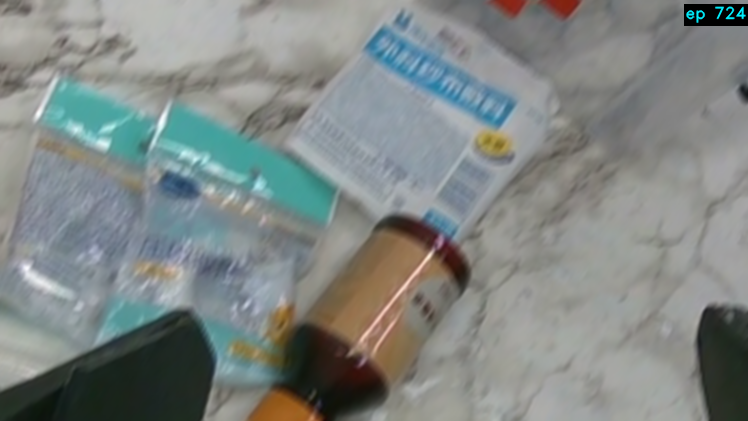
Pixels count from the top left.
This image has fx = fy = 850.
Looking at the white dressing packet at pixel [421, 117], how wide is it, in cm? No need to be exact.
9 cm.
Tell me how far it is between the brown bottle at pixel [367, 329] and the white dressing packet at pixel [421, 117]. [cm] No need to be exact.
11 cm.
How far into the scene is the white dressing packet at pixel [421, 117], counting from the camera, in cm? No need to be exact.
37 cm.
